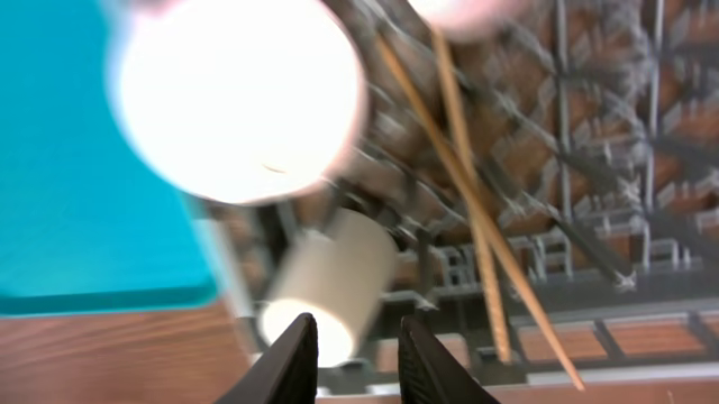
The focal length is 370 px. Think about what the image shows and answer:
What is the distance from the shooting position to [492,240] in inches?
8.75

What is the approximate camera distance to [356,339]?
20.9cm

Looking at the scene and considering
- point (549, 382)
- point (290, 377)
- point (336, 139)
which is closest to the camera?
point (290, 377)

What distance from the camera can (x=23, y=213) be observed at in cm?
33.8

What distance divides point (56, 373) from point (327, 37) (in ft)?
1.676

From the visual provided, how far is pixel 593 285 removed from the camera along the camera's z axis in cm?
25.8

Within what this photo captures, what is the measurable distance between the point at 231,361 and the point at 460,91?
343 millimetres

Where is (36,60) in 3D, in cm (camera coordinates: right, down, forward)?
(-24.8, -10.9, 28.0)

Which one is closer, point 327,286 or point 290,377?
point 290,377

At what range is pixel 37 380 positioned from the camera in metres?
0.438

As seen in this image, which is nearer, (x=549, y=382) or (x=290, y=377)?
(x=290, y=377)

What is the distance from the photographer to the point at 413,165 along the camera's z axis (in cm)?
27.2

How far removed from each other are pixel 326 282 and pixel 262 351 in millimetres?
66

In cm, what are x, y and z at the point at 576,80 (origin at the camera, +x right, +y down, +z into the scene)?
(13.7, -7.5, 22.5)

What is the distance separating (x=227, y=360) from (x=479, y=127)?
33.7 cm

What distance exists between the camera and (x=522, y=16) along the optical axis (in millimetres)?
217

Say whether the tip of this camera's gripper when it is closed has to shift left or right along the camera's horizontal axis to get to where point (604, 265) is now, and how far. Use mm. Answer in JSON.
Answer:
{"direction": "right", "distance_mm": 138}

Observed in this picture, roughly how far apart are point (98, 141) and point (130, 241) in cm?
9.4

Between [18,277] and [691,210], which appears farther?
[18,277]

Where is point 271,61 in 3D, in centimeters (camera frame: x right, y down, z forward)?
(-3.7, -6.0, 15.6)

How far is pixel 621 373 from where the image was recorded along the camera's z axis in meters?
0.200

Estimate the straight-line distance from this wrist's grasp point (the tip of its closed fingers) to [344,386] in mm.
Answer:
163

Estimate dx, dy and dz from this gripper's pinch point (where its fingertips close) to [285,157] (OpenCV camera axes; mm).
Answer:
(-32, -54, 72)

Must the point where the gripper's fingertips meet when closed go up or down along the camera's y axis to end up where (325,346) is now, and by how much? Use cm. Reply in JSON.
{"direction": "down", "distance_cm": 4.8}

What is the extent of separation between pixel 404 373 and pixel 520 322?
193mm

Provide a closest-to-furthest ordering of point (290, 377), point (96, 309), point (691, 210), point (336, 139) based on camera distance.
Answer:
point (290, 377)
point (336, 139)
point (691, 210)
point (96, 309)

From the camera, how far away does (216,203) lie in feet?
0.662
